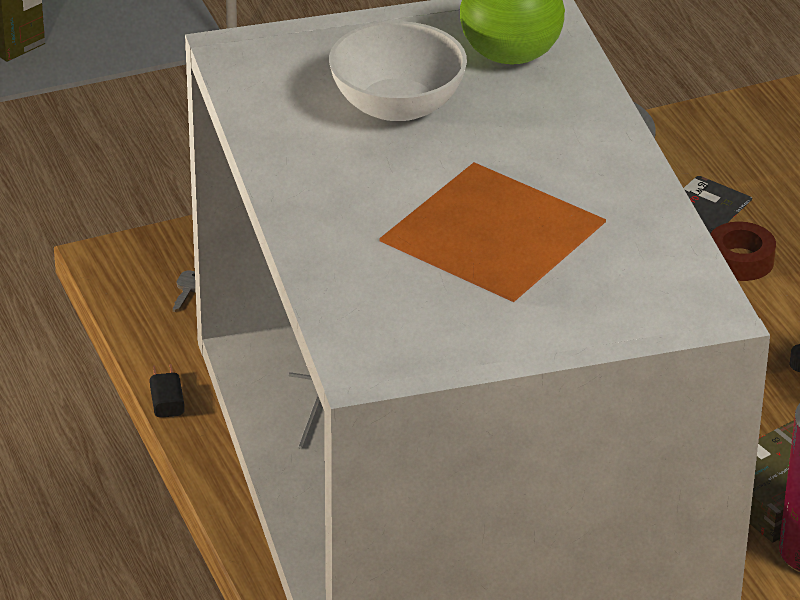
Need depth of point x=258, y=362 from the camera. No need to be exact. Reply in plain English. It's roughly 8 feet from the lens.
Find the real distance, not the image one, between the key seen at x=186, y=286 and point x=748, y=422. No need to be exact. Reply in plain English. Looks like 2 feet.
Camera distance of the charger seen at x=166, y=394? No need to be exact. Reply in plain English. It's 7 feet away.
